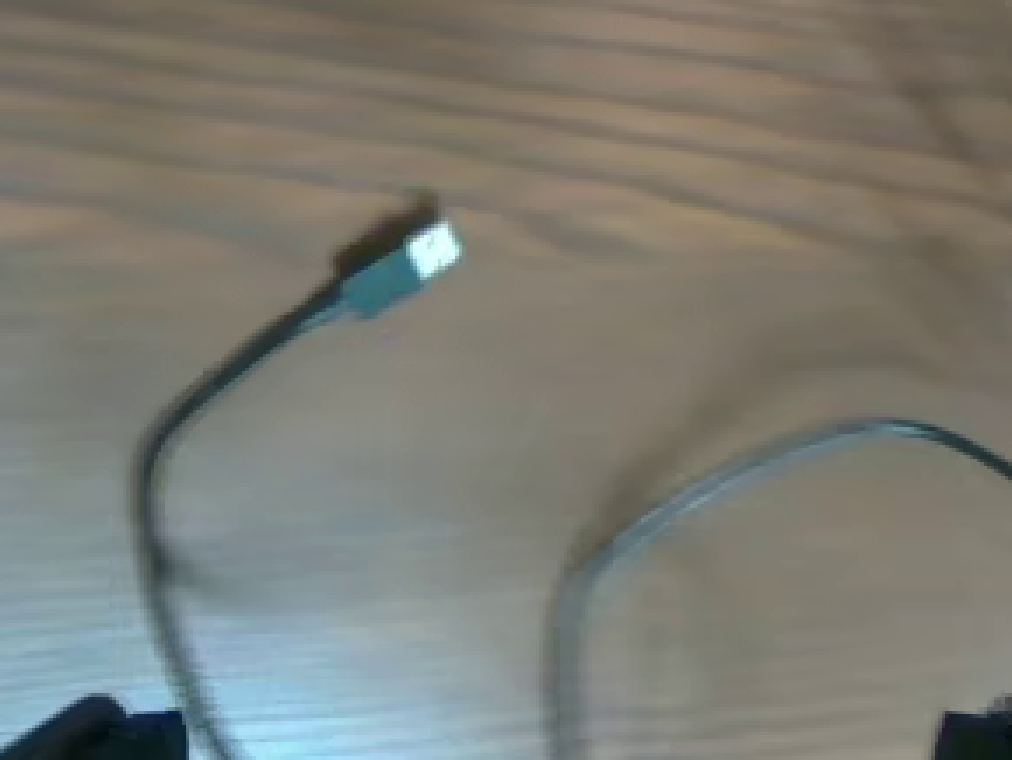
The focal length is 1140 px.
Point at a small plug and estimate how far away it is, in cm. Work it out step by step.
Pixel: (404, 253)
Edge pixels: (341, 299), (447, 224)
Span in the image = sqrt((447 - 341)**2 + (299 - 224)**2) = 130 px
Real span ~ 3.7 cm
Depth = focal length * real span / span in the image = 1140 * 3.7 / 130 = 32.4 cm
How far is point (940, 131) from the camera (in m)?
0.40
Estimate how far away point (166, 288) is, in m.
0.30
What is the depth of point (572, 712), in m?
0.34
